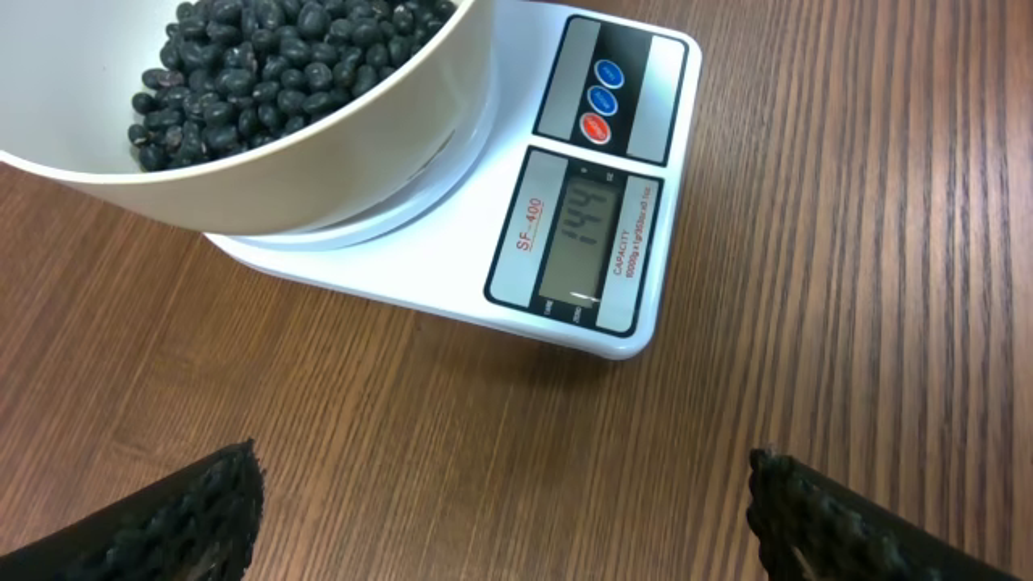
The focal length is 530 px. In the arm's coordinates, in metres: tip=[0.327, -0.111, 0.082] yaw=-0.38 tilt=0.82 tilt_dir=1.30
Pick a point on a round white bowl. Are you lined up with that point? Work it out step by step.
Round white bowl: at (81, 45)
Where the gripper would land if lowered vertically: (549, 482)
Offset right in the picture ≈ -0.164 m
Offset up in the picture ≈ 0.148 m
Picture right, in the arm's axes = (cos(yaw), sin(yaw)) = (cos(-0.38), sin(-0.38)) = (0.929, -0.371)
Picture up, in the arm's axes = (-sin(yaw), cos(yaw)) = (0.371, 0.929)
Move = offset right × picture right + offset up × picture up = -0.164 × (0.929, -0.371) + 0.148 × (0.371, 0.929) = (-0.097, 0.198) m
New position = tip + move = (0.327, -0.111) + (-0.097, 0.198) = (0.230, 0.087) m
Distance to move = √((-0.097)² + 0.198²) = 0.220 m
Lined up (within 0.02 m)? 0.220 ≥ 0.02, so no
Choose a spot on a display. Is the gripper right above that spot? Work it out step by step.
Display: at (575, 259)
Where the gripper would land if lowered vertically: (549, 482)
Offset right in the picture ≈ 0.012 m
Offset up in the picture ≈ 0.078 m
Picture right, in the arm's axes = (cos(yaw), sin(yaw)) = (cos(-0.38), sin(-0.38)) = (0.929, -0.371)
Picture up, in the arm's axes = (-sin(yaw), cos(yaw)) = (0.371, 0.929)
Move = offset right × picture right + offset up × picture up = 0.012 × (0.929, -0.371) + 0.078 × (0.371, 0.929) = (0.040, 0.068) m
New position = tip + move = (0.327, -0.111) + (0.040, 0.068) = (0.367, -0.043) m
Distance to move = √(0.040² + 0.068²) = 0.079 m
Lined up (within 0.02 m)? 0.079 ≥ 0.02, so no
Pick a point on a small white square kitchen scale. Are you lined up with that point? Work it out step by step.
Small white square kitchen scale: at (514, 244)
Where the gripper would land if lowered vertically: (549, 482)
Offset right in the picture ≈ -0.011 m
Offset up in the picture ≈ 0.084 m
Picture right, in the arm's axes = (cos(yaw), sin(yaw)) = (cos(-0.38), sin(-0.38)) = (0.929, -0.371)
Picture up, in the arm's axes = (-sin(yaw), cos(yaw)) = (0.371, 0.929)
Move = offset right × picture right + offset up × picture up = -0.011 × (0.929, -0.371) + 0.084 × (0.371, 0.929) = (0.021, 0.082) m
New position = tip + move = (0.327, -0.111) + (0.021, 0.082) = (0.348, -0.029) m
Distance to move = √(0.021² + 0.082²) = 0.085 m
Lined up (within 0.02 m)? 0.085 ≥ 0.02, so no
